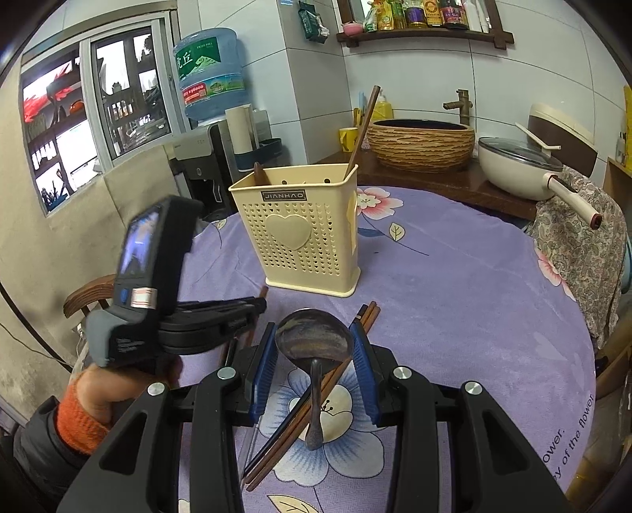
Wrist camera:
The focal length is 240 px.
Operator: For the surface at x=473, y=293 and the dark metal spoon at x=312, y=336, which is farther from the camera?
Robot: surface at x=473, y=293
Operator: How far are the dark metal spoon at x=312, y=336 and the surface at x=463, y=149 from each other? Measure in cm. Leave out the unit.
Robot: 73.7
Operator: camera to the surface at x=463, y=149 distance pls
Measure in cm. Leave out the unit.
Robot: 56.4
